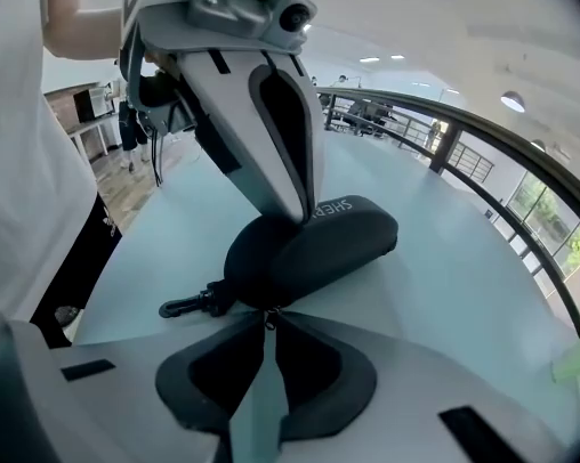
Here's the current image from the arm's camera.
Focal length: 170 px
1. Give me the range from the camera to the case seen at (313, 245).
Options: 23.4 cm | 16.3 cm | 11.4 cm
11.4 cm
2. Give me the range from the camera to the spot at pixel (118, 211).
Options: 117.1 cm | 66.8 cm
117.1 cm
3. Give me the range from the camera to the spot at pixel (175, 238).
Options: 15.1 cm | 7.2 cm
15.1 cm
4. Give me the range from the camera to the black clip seen at (186, 303).
Options: 10.9 cm | 36.7 cm | 20.0 cm
10.9 cm
